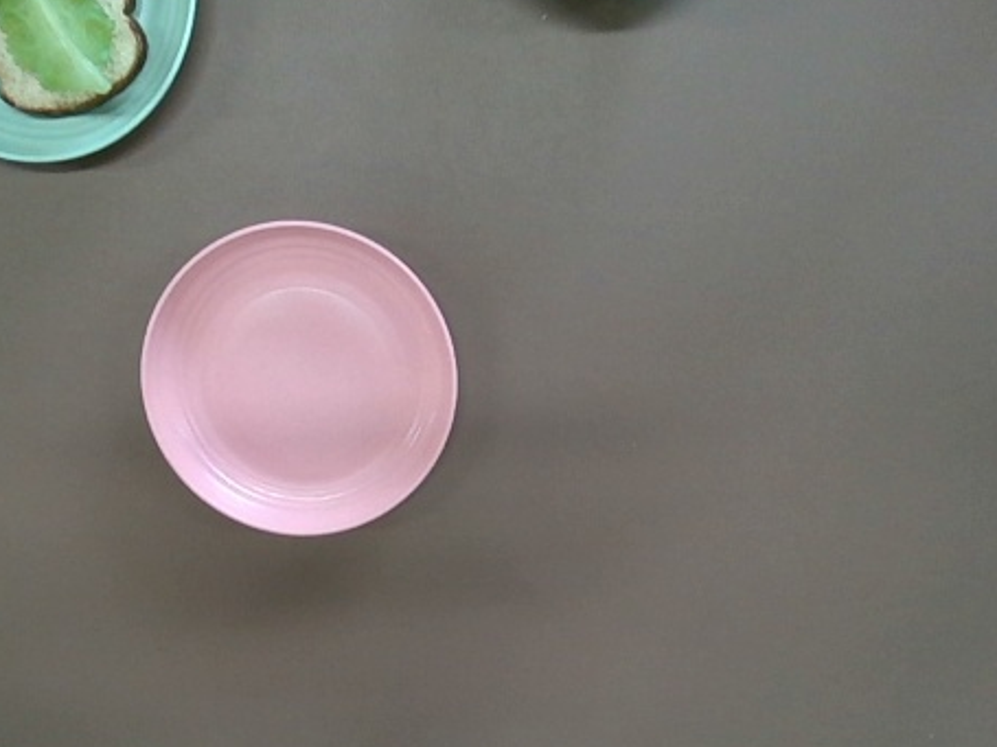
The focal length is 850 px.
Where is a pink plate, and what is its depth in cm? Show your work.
Pixel: (299, 375)
Opposite edges: (141, 378), (459, 378)
Size in pixels = 459 − 141 = 318 px
Physical size ≈ 20.0 cm
Distance from the camera = focal length × physical size / size in pixels = 850 × 20.0 / 318 = 53.5 cm
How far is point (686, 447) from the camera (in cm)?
56.4
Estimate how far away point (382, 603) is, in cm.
60.3
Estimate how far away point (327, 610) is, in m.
0.606
